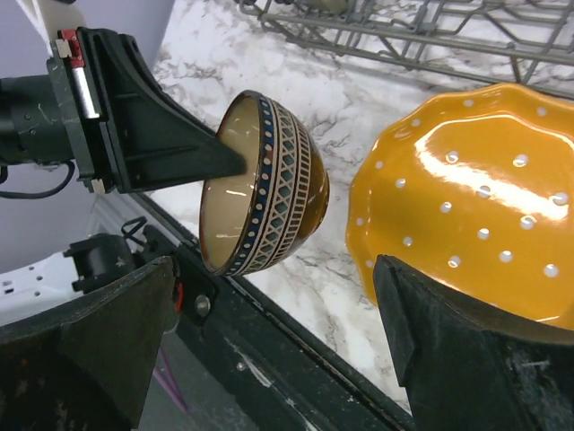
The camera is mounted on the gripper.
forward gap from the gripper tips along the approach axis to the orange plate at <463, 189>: 11.0 cm.
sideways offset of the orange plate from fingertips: Right by 14.1 cm.
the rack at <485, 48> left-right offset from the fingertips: Right by 15.9 cm.
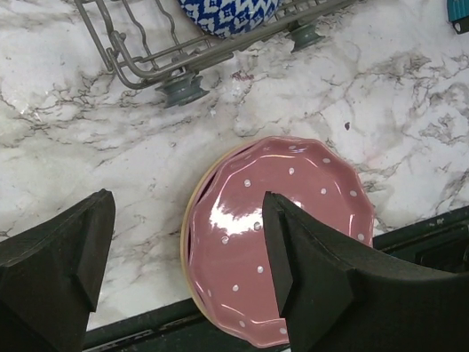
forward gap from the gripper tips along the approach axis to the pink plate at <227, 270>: 4.5 cm.
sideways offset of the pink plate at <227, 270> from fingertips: Right by 2.9 cm.
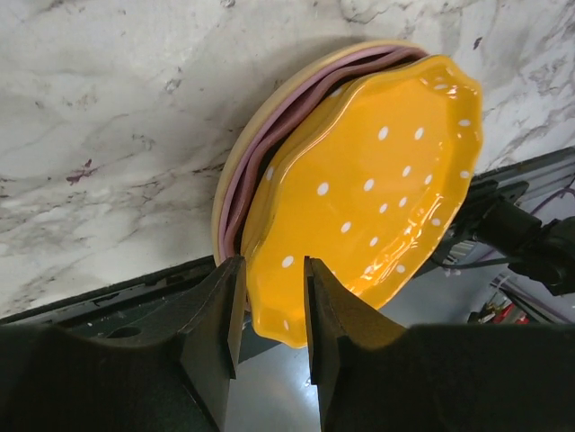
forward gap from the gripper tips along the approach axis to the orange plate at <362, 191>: 7.1 cm.
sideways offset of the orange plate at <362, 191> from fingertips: Right by 5.1 cm.
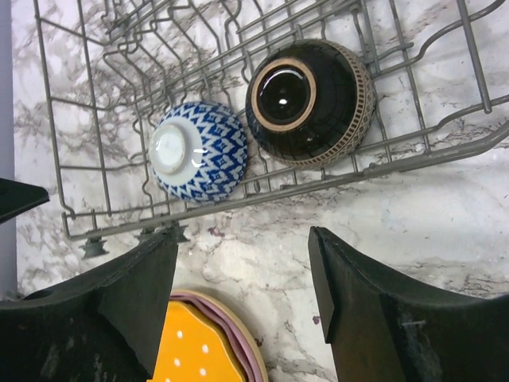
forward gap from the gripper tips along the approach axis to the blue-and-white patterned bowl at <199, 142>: 14.6 cm.
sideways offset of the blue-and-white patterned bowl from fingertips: Left by 4.8 cm.
